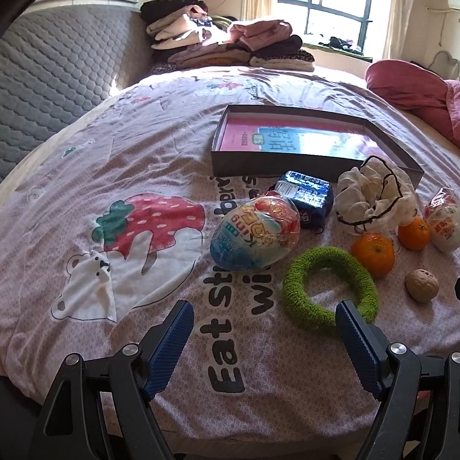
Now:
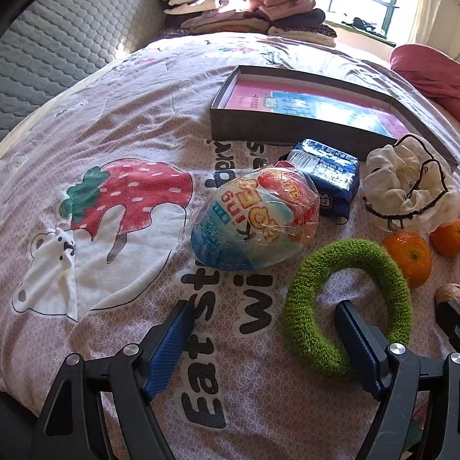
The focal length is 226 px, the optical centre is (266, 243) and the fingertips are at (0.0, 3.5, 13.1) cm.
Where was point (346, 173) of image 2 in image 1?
[320, 194]
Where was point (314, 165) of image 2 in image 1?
[295, 191]
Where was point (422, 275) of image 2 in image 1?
[385, 264]
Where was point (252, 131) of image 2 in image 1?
[244, 166]
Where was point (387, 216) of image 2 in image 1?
[353, 223]
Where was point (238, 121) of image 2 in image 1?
[233, 160]
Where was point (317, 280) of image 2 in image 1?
[303, 276]
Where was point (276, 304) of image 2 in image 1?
[275, 294]
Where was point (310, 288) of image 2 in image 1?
[298, 281]
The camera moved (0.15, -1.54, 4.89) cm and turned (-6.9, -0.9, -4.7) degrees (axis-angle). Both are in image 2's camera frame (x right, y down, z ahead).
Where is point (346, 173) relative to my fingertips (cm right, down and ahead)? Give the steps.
In image 1: (320, 194)
Lens distortion: too large to triangulate
Depth by eye: about 14.6 cm
Right of the camera: about 5.6 cm
Down from the camera: about -5.0 cm
From the fingertips = (right, down, depth) - fingertips = (5.6, -5.0, 14.6) - (0.0, 3.5, 13.1) = (5.6, -8.5, 1.5) cm
Between the fingers? no
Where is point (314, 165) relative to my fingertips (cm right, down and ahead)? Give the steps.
In image 1: (295, 191)
Lens distortion: small
Without the rotation = (295, 191) rotated by (6.9, 0.9, 4.7) degrees = (305, 164)
Shift in x = 305 - 314 = -9 px, too small to triangulate
Depth by eye: about 14.8 cm
Right of the camera: about 3.3 cm
Down from the camera: about -5.5 cm
From the fingertips = (right, down, depth) - fingertips = (3.3, -5.5, 14.8) - (0.0, 3.5, 13.1) = (3.3, -9.0, 1.7) cm
Between the fingers? no
